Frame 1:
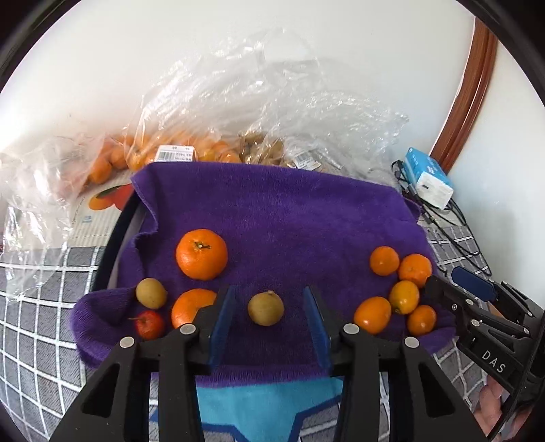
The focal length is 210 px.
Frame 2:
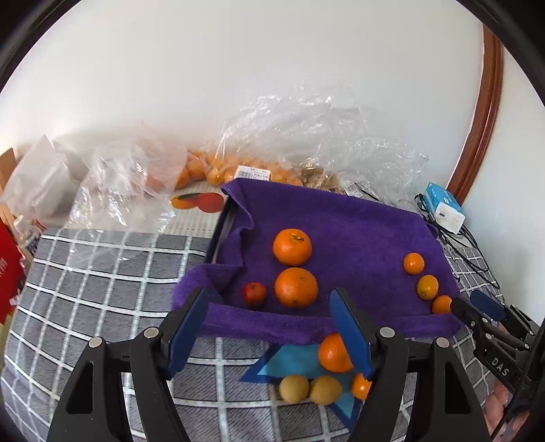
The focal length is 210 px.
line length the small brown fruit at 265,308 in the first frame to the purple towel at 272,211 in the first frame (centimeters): 12
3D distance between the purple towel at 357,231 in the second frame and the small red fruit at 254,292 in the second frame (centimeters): 20
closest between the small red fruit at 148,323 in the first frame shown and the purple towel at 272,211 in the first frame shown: small red fruit
